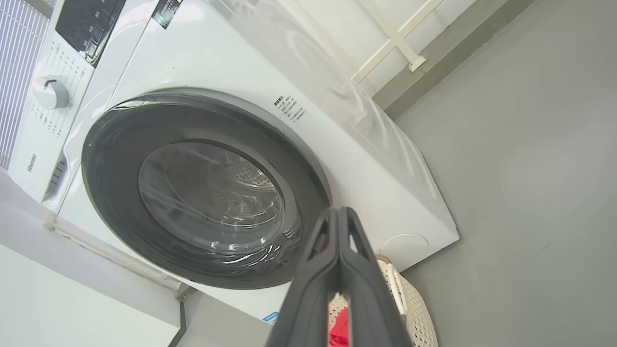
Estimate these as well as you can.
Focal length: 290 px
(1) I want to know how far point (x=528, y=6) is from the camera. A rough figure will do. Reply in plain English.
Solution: 102 centimetres.
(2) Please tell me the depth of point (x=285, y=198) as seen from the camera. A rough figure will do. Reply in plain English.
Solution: Somewhere near 57 centimetres.
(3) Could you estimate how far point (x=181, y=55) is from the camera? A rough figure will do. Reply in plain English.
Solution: About 47 centimetres from the camera.
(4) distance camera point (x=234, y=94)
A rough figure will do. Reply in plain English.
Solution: 49 centimetres from the camera.
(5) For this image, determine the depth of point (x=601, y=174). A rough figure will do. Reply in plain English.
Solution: Close to 47 centimetres.
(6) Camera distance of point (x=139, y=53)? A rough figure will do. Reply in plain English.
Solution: 47 centimetres from the camera.
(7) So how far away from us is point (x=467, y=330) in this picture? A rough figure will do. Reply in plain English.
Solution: I'd estimate 49 centimetres.
